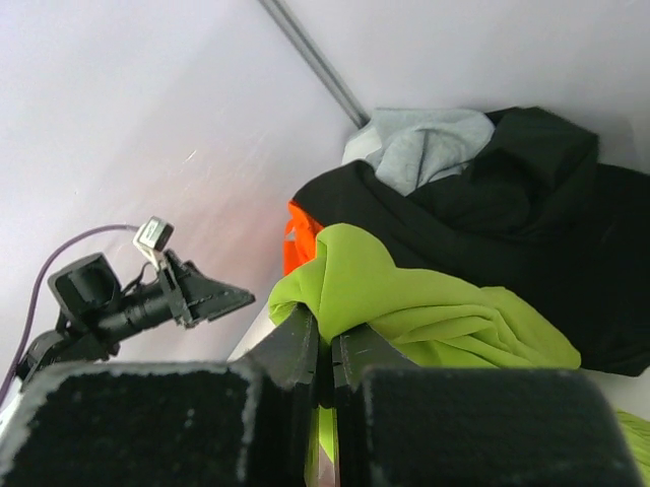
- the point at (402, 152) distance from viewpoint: 58 cm
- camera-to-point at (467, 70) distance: 61 cm
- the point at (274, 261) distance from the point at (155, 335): 31 cm
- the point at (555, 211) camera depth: 50 cm
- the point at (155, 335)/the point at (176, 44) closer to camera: The point at (176, 44)
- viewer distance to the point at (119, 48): 64 cm
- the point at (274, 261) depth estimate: 97 cm
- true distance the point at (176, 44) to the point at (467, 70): 50 cm
